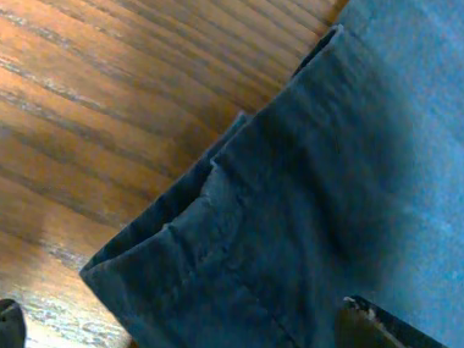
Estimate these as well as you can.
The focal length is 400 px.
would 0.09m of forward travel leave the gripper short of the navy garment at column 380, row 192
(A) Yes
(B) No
(B)
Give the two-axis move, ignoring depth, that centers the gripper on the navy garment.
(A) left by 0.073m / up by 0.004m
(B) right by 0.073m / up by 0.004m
(B)
